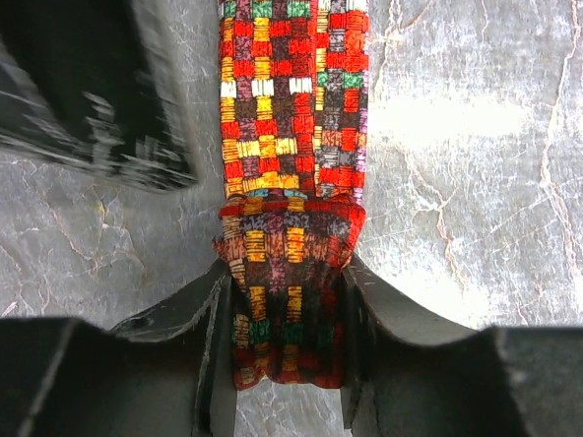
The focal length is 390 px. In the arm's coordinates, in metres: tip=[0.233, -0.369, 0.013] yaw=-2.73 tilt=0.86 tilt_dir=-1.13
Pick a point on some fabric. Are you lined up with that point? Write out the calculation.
Fabric: pixel (294, 19)
Where the gripper would land if it went straight down: (290, 250)
Offset right in the picture ≈ 0.002 m
Offset up in the picture ≈ 0.085 m
Picture right, in the arm's axes = (cos(yaw), sin(yaw)) = (cos(-2.73), sin(-2.73)) = (-0.916, -0.400)
Picture up, in the arm's axes = (-sin(yaw), cos(yaw)) = (0.400, -0.916)
Move = offset right * picture right + offset up * picture up = 0.002 * (-0.916, -0.400) + 0.085 * (0.400, -0.916) = (0.032, -0.079) m
Goal = tip + move = (0.233, -0.369) + (0.032, -0.079) = (0.265, -0.448) m
Length of the move = sqrt(0.032^2 + (-0.079)^2) = 0.085 m
Lined up (within 0.02 m)? 0.085 >= 0.02, so no
